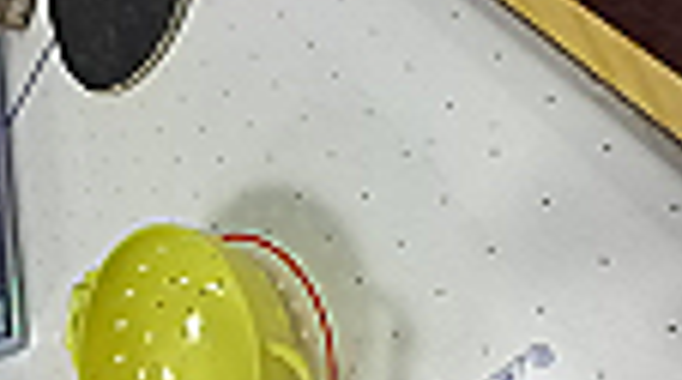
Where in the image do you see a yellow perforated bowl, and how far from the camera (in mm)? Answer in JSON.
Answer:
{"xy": [178, 352], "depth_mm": 268}

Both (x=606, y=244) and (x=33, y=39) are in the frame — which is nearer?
(x=606, y=244)

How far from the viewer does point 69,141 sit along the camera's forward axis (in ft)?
1.260

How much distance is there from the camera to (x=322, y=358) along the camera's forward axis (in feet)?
0.786

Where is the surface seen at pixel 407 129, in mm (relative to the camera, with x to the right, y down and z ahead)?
(27, -25, 224)

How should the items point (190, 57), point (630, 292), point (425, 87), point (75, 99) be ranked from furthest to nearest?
point (75, 99) > point (190, 57) > point (425, 87) > point (630, 292)

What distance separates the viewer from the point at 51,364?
37.2 cm

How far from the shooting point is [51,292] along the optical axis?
38.1 centimetres

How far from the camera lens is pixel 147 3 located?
32.9 centimetres

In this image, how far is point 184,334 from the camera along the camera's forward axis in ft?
0.880

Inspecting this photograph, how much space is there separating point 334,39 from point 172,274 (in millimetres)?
137

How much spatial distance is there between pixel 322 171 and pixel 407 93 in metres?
0.053

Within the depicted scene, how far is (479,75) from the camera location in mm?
208

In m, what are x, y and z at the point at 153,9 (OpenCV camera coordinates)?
(-0.113, -0.109, 0.324)

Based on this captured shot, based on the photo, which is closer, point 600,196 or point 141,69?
point 600,196

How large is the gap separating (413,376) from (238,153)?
14.2 centimetres

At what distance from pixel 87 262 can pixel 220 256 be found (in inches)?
7.74

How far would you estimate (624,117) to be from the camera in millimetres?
177
